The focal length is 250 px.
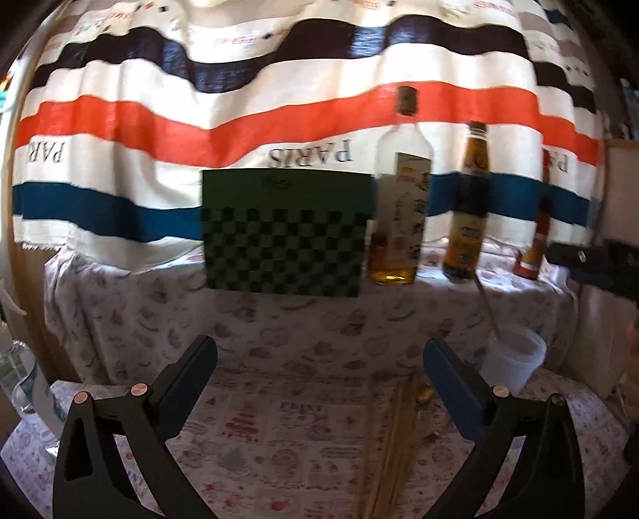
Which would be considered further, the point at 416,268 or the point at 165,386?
the point at 416,268

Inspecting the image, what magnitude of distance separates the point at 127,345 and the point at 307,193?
393 mm

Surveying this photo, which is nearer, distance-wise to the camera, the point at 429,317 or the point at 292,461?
the point at 292,461

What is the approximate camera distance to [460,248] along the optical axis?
32.0 cm

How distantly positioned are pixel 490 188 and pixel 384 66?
0.238 m

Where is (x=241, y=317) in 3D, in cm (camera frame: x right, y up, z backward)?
(-9.6, -6.4, -29.1)

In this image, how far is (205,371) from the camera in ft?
0.302

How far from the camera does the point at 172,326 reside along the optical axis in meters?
0.300

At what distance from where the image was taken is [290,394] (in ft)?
0.977

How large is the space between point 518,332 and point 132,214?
0.600 m

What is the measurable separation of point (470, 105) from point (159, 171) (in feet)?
1.537

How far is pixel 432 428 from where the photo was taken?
0.234 metres

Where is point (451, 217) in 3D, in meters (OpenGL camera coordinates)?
(0.205, 0.077, -0.334)

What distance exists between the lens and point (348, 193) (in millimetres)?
229

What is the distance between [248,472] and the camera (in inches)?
6.91

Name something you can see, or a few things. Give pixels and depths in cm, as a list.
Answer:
- green checked box (286,232): 24.1 cm
- striped cloth (160,120): 24.2 cm

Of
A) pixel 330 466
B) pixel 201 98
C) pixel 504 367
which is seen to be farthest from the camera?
pixel 201 98

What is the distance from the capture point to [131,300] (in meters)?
0.291
